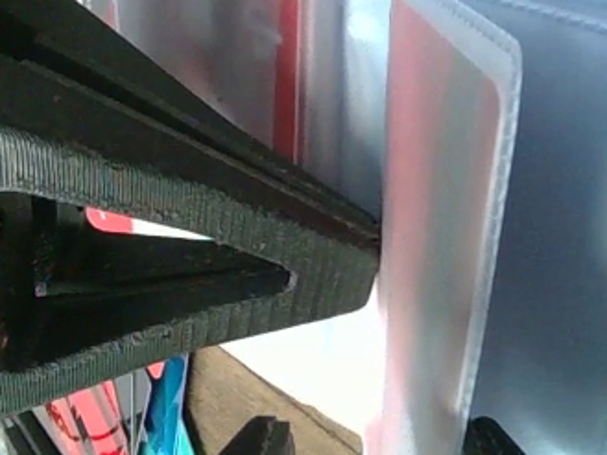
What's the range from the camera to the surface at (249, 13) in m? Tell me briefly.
Roughly 0.126 metres from the viewpoint.

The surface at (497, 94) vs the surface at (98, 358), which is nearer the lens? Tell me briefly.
The surface at (497, 94), it seems.

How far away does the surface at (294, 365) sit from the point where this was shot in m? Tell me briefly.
Its depth is about 0.179 metres.

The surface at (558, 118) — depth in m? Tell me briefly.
The surface at (558, 118) sits about 0.088 metres away.

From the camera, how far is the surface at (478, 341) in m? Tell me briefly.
Maybe 0.090 metres.

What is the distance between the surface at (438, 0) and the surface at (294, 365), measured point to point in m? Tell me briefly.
About 0.107 metres, straight-line.

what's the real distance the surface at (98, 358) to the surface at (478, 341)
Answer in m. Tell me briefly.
~0.069 metres

